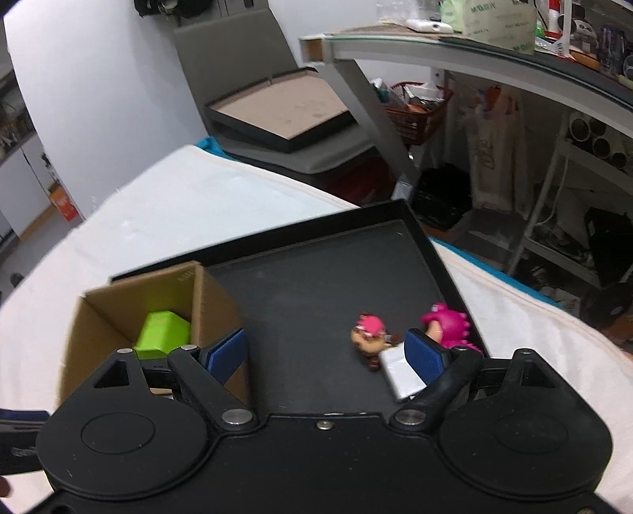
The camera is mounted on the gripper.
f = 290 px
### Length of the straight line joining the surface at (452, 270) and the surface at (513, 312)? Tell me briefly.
approx 8.3 cm

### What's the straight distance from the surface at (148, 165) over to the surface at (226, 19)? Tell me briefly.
Looks like 100.8 cm.

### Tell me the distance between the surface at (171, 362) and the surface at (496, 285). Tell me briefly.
About 30.7 cm, straight-line.

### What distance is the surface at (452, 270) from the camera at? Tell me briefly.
Estimated at 30.2 cm.

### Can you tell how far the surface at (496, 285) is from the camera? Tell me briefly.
28.0 cm or so.

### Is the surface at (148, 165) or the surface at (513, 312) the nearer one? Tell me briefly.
Looks like the surface at (513, 312).

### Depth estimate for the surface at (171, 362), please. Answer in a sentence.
It's roughly 7.7 cm from the lens.

